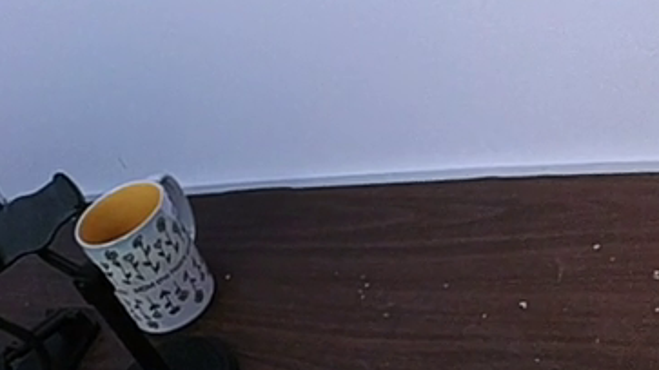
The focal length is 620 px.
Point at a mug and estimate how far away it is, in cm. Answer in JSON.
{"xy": [140, 271], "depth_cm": 51.3}
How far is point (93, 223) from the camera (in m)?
0.549
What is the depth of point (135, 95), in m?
0.710
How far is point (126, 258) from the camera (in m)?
0.502
